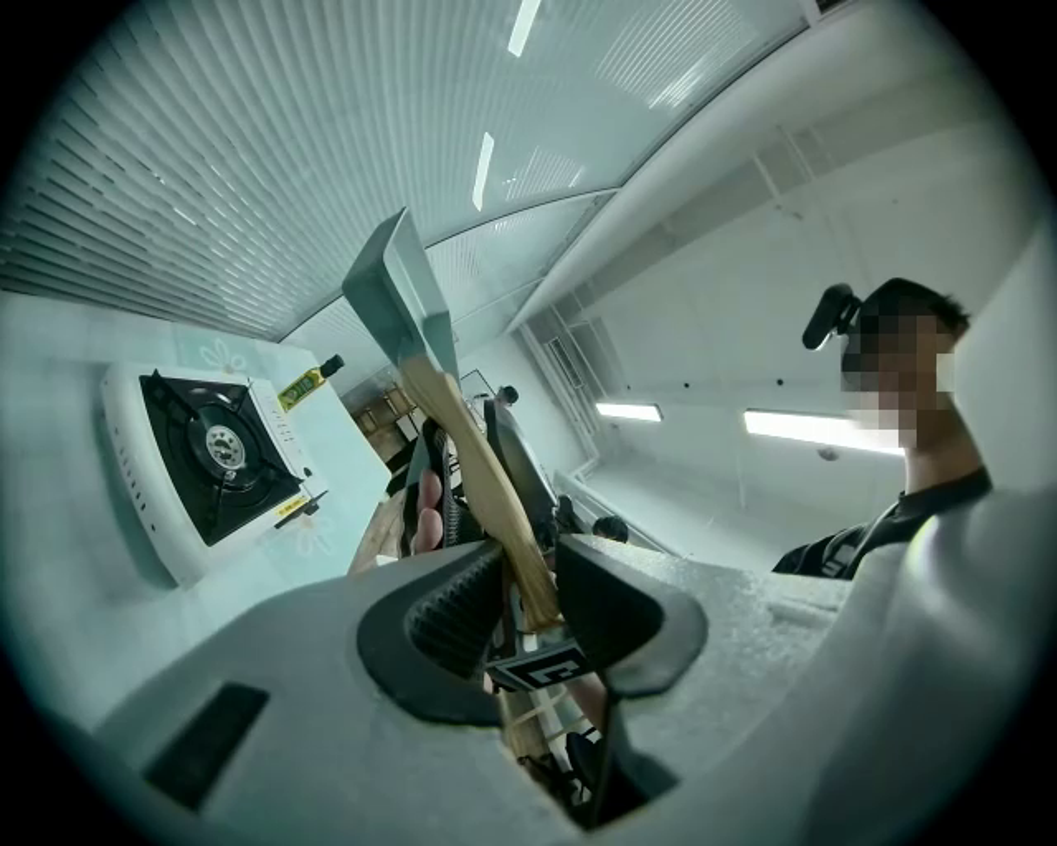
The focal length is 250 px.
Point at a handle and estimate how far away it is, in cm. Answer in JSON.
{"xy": [492, 501], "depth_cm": 9.5}
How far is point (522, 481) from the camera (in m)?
0.14
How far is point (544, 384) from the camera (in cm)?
391.3
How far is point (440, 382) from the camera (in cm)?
10.5
